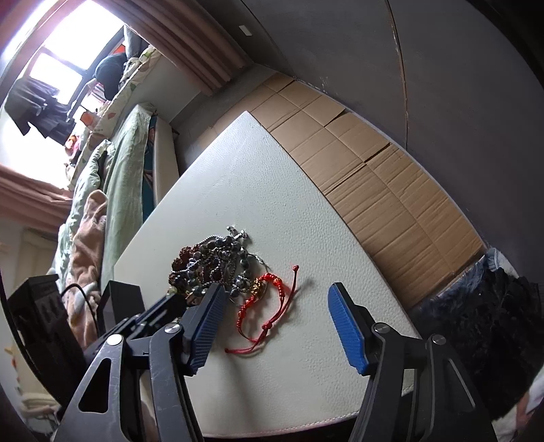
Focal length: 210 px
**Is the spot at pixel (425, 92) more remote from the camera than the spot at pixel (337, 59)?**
No

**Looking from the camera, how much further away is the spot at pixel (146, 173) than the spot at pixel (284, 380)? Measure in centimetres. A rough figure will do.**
Approximately 63cm.

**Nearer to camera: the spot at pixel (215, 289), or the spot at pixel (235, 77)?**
The spot at pixel (215, 289) is nearer the lens.

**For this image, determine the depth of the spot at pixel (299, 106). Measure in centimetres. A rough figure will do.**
Its depth is about 85cm.

